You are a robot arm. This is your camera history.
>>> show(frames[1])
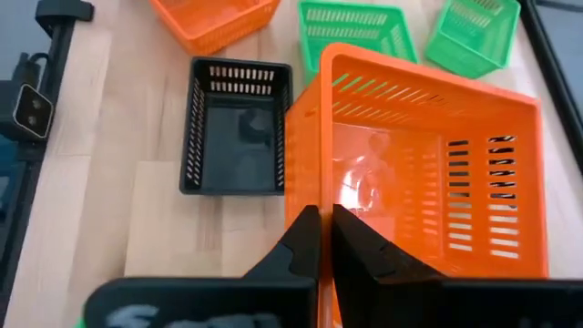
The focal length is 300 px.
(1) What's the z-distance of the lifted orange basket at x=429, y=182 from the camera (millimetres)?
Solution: About 197 mm
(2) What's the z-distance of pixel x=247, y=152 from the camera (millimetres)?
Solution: About 346 mm
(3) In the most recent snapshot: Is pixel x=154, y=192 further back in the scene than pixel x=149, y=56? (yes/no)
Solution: No
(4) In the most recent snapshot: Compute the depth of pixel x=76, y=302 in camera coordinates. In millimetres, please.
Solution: About 270 mm
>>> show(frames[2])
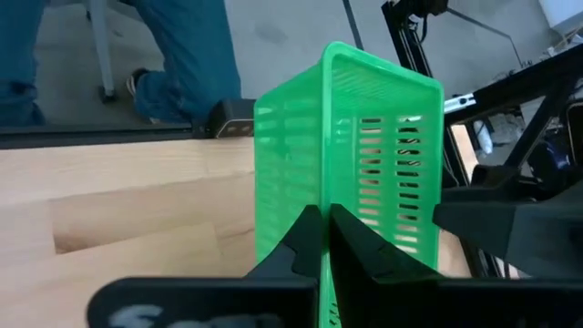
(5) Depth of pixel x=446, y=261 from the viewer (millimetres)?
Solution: About 501 mm
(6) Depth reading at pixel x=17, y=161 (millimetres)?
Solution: About 235 mm
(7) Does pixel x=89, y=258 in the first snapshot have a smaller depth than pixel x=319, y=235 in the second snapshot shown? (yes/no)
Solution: No
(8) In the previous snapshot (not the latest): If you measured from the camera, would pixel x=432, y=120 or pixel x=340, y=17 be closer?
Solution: Pixel x=432, y=120
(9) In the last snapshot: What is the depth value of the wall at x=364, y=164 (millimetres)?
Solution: About 195 mm
